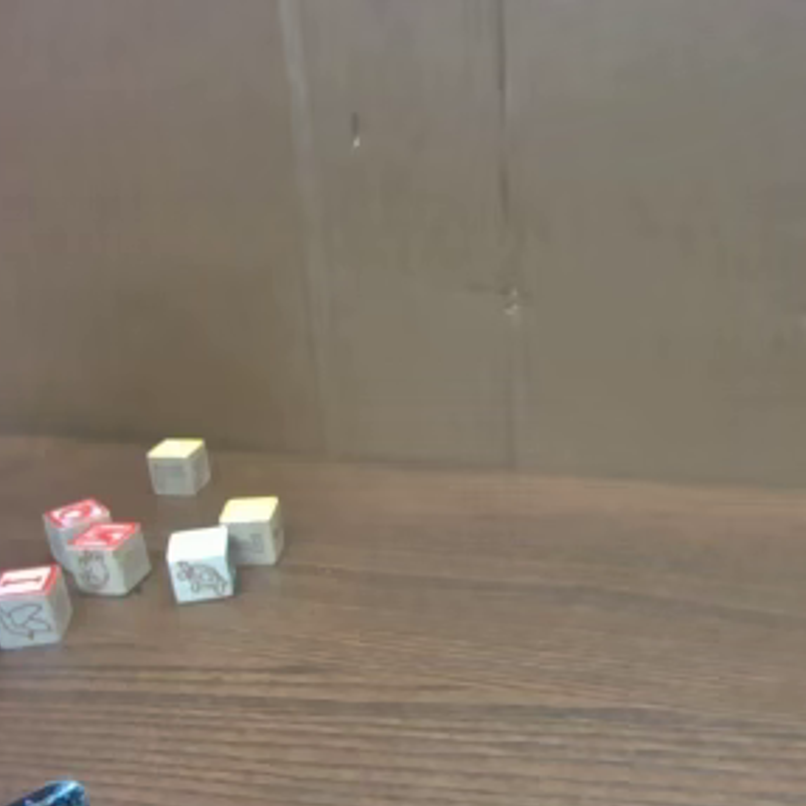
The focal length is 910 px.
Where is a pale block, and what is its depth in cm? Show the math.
Location: (29, 599)
Edge pixels: (25, 568), (36, 643)
Apparent size = sqrt((36 - 25)^2 + (643 - 568)^2) = 76 px
True size ≈ 3.9 cm
Depth = focal length * true size / apparent size = 910 * 3.9 / 76 = 46.7 cm
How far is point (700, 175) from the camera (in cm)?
54.4
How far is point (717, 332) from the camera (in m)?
0.580
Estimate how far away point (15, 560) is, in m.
0.547
